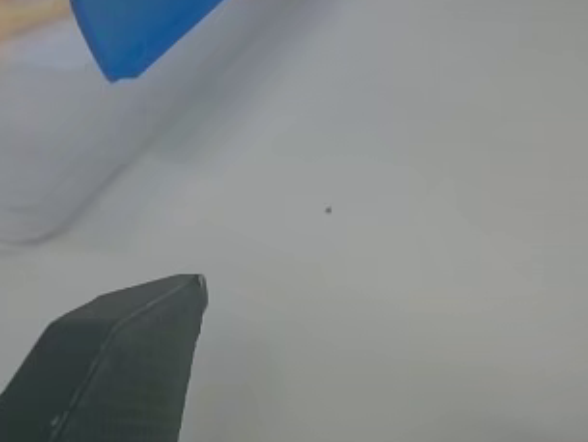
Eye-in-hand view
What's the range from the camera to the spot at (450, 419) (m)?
Looks like 0.114 metres.
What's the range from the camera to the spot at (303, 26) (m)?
Looks like 0.236 metres.
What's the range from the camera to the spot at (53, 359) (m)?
Looks like 0.073 metres.
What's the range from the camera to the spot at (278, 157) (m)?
Looks like 0.181 metres.
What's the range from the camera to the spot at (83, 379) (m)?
Looks like 0.070 metres.
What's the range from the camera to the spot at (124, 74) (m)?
Looks like 0.156 metres.
